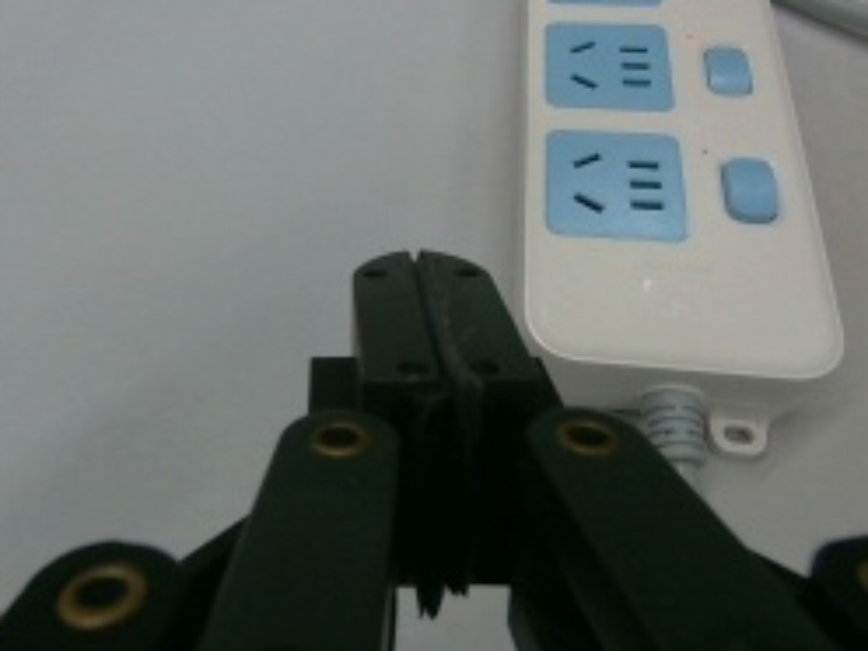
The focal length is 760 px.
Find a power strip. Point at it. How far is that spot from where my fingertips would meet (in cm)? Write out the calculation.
Where the fingertips would meet: at (418, 313), depth ~ 11.4 cm
Power strip: at (677, 253), depth ~ 18.5 cm
Forward = object depth - fingertip depth = 18.5 - 11.4 = 7.1 cm
Right of the fingertips ~ 6.9 cm
Down from the fingertips ~ -1.0 cm
Straight-line distance = sqrt(forward**2 + right**2 + down**2) = sqrt(7.1**2 + 6.9**2 + (-1.0)**2) = 10.0 cm
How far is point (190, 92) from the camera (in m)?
0.269
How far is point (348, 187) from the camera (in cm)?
24.0
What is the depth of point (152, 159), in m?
0.254
